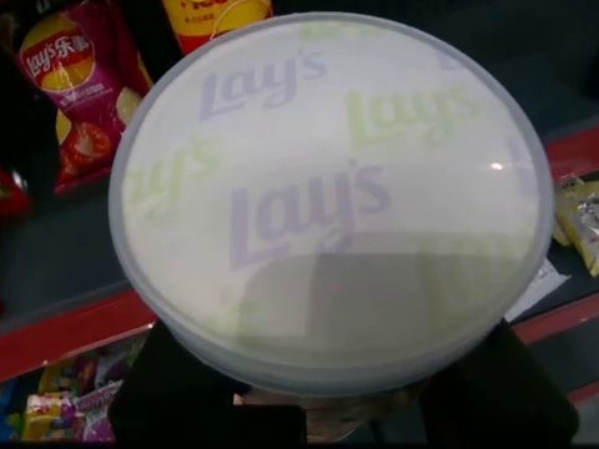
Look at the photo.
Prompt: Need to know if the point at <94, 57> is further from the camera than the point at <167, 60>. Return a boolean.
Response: false

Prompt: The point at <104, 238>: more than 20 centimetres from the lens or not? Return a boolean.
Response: true

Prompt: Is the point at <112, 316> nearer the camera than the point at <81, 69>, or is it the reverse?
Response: The point at <112, 316> is closest.

